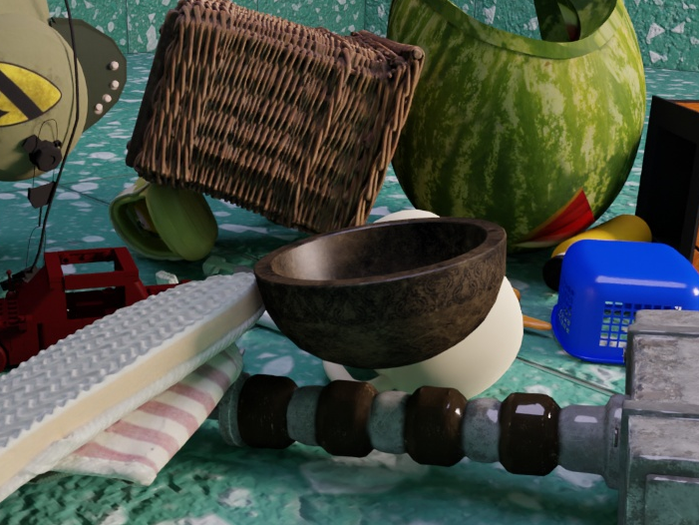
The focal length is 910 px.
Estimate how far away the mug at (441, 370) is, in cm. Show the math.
Opposite edges: (323, 362), (513, 362)
Actual size ≈ 11.3 cm
Apparent size = 513 - 323 = 190 px
Distance = focal length * actual size / apparent size = 910 * 11.3 / 190 = 54.1 cm
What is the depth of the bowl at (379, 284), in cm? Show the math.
Opposite edges: (262, 302), (506, 253)
Actual size ≈ 12.2 cm
Apparent size = sqrt((506 - 262)^2 + (302 - 253)^2) = 249 px
Distance = focal length * actual size / apparent size = 910 * 12.2 / 249 = 44.6 cm
